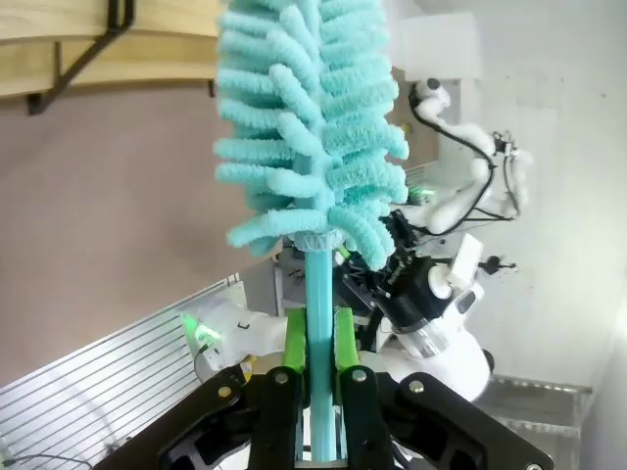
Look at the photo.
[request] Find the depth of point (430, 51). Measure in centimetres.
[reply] about 183.0 cm
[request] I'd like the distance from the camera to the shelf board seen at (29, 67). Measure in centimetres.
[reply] about 29.2 cm
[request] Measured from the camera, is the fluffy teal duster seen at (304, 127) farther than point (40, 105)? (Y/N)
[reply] N
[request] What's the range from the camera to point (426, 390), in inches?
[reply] about 3.8 in
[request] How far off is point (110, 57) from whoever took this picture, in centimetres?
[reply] about 38.3 cm
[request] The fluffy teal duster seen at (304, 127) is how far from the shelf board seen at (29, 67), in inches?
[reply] about 17.0 in
